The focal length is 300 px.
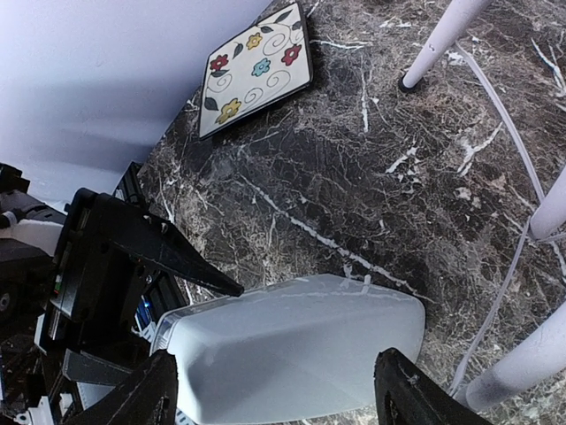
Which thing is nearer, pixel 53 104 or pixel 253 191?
pixel 253 191

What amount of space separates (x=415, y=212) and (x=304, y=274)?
12.7 centimetres

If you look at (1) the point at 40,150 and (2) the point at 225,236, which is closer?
(2) the point at 225,236

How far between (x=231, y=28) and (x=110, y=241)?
558 millimetres

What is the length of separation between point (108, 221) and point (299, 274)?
0.700 feet

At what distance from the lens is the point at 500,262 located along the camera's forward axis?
7.85 inches

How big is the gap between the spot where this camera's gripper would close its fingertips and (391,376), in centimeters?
3.8

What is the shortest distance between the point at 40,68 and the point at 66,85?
65 mm

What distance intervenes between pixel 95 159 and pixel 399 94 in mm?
618

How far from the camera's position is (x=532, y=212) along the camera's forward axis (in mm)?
191

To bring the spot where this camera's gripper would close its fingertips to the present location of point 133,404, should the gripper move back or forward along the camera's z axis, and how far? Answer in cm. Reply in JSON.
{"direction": "back", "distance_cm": 3.1}

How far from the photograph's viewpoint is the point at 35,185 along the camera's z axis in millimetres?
539

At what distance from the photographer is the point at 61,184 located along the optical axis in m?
0.577

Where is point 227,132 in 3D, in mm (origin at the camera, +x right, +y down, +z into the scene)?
(-72, -122, 445)

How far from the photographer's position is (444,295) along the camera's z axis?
0.728 feet

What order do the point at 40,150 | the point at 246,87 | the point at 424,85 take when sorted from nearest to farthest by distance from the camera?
the point at 424,85, the point at 246,87, the point at 40,150

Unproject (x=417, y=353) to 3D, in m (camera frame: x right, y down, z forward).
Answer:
(0.115, 0.113, 0.207)

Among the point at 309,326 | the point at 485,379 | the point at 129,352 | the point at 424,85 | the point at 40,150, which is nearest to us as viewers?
the point at 485,379

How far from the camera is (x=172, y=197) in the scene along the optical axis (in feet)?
1.603

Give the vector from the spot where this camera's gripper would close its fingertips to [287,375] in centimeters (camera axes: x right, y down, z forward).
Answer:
(0.5, 1.4, 1.8)

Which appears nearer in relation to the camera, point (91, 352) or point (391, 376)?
point (391, 376)

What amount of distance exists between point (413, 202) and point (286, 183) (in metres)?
0.148

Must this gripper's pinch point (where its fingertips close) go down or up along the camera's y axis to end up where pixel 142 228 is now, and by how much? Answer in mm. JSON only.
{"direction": "up", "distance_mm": 44}

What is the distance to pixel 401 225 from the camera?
261mm

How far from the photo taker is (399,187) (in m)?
0.272

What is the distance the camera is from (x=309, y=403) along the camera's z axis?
0.115 m

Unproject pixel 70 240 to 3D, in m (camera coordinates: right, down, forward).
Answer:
(-0.108, 0.014, 0.135)
